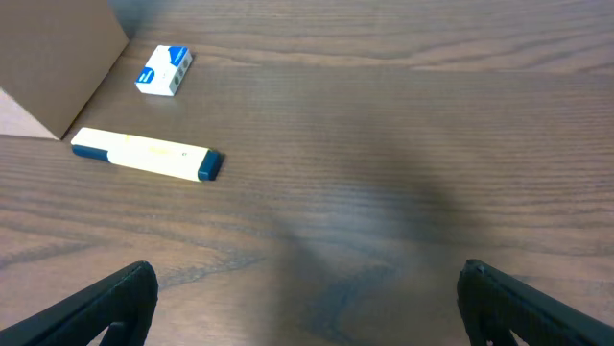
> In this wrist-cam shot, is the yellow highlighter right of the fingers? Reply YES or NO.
NO.
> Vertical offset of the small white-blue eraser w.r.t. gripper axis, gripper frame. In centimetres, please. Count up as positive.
3.8
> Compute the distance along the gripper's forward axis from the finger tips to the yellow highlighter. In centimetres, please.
14.0
